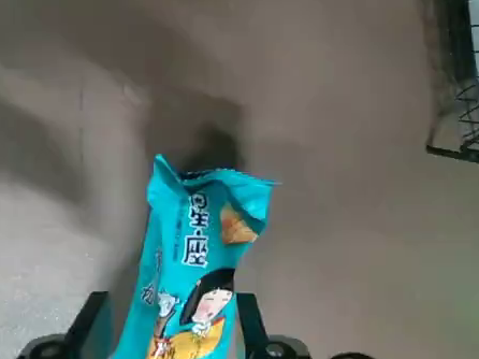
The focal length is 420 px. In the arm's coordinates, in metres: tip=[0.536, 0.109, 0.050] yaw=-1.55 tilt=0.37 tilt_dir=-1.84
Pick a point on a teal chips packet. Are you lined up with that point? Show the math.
Teal chips packet: pixel (187, 281)
Spot straight below the gripper: (171, 303)
Gap right in the picture ≈ 0.006 m
Gap up in the picture ≈ 0.008 m
Picture right, in the arm's axes = (cos(yaw), sin(yaw)) = (cos(-1.55), sin(-1.55)) = (0.021, -1.000)
Picture up, in the arm's axes = (-sin(yaw), cos(yaw)) = (1.000, 0.021)
Move = gap right * picture right + gap up * picture up = 0.006 * (0.021, -1.000) + 0.008 * (1.000, 0.021) = (0.008, -0.006) m
Target = tip + move = (0.536, 0.109) + (0.008, -0.006) = (0.544, 0.103) m
Length of the move = sqrt(0.008^2 + (-0.006)^2) = 0.010 m
Lined up (within 0.02 m)? 0.010 < 0.02, so yes
